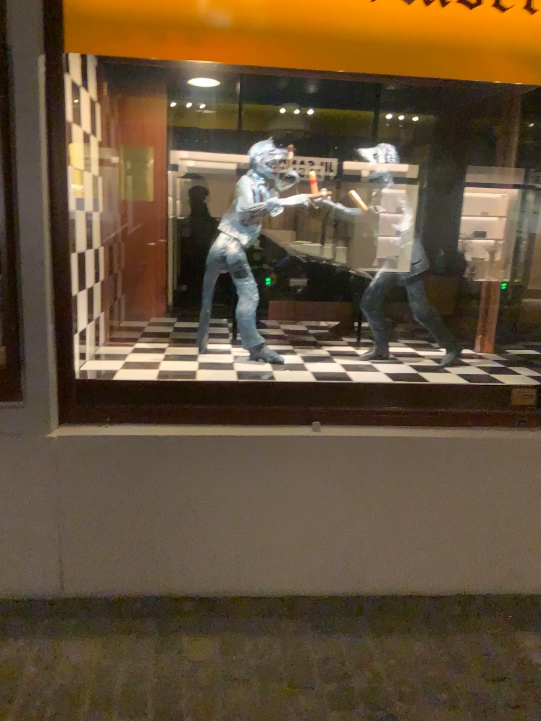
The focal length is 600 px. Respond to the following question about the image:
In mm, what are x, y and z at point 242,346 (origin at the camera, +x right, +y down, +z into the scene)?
(-115, -26, 2555)

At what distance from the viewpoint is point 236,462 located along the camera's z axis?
7.11ft

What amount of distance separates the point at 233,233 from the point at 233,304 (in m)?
0.47

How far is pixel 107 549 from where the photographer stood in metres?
2.19

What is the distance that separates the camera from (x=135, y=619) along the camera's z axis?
6.86ft

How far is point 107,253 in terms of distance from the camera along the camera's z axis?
9.68 feet

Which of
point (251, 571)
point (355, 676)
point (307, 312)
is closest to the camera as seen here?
point (355, 676)

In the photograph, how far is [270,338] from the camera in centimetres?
332

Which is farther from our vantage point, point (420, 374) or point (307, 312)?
point (307, 312)

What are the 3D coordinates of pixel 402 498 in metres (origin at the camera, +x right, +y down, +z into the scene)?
(0.51, 0.55, 2.27)

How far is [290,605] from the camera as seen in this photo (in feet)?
7.29

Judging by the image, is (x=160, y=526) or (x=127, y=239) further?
(x=127, y=239)

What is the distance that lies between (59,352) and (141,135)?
1312mm

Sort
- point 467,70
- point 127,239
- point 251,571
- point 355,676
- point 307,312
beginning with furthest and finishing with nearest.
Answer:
point 307,312, point 127,239, point 251,571, point 467,70, point 355,676

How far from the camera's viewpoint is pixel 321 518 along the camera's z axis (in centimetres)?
225

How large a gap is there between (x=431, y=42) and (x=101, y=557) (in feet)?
7.03

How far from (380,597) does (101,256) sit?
199 centimetres

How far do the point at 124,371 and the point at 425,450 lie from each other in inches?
45.8

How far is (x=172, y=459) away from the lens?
2.14 meters

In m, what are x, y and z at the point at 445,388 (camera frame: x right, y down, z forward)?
(0.68, 0.14, 2.33)

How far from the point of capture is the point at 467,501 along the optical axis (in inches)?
90.6

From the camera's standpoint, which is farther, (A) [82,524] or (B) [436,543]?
(B) [436,543]

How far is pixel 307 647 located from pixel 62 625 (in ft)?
2.75
